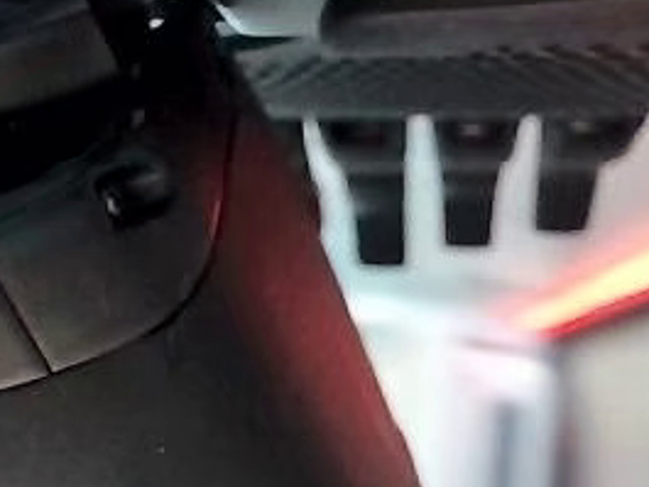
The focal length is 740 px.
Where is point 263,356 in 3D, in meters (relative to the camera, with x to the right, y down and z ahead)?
(-0.005, 0.009, 0.059)

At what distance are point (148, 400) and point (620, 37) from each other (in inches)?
1.80

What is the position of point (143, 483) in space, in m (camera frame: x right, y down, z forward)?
(-0.015, 0.020, 0.060)

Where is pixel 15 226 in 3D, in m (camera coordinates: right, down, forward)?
(-0.022, -0.001, 0.055)

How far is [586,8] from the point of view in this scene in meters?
0.054

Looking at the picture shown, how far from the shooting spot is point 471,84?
0.069m

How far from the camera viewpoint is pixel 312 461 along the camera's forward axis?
6.1 cm

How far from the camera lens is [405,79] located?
0.226 feet

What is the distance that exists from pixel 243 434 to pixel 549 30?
39 millimetres

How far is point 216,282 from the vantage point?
0.057 metres

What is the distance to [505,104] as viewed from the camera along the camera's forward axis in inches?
2.85

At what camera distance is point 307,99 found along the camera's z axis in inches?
2.92

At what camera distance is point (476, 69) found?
67mm

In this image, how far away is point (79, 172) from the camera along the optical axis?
0.055 metres
